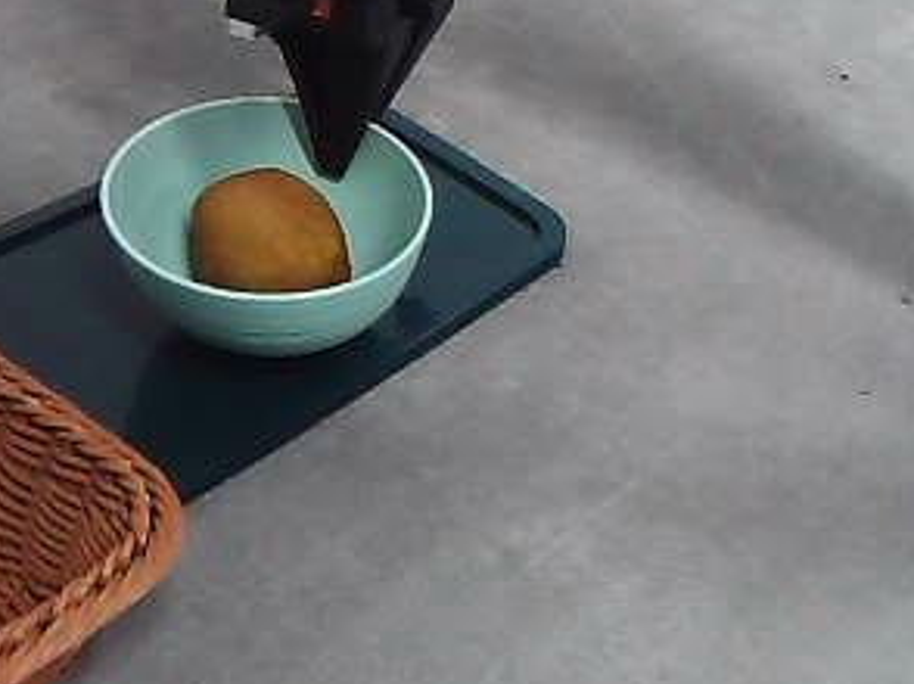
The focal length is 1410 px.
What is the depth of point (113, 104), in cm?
66.6
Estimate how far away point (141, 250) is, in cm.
54.0
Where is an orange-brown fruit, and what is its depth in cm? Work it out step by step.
Pixel: (268, 231)
Edge pixels: (191, 230), (340, 230)
Apparent size = 340 - 191 = 149 px
True size ≈ 5.7 cm
Depth = focal length × true size / apparent size = 1410 × 5.7 / 149 = 53.9 cm
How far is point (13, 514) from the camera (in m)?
0.454
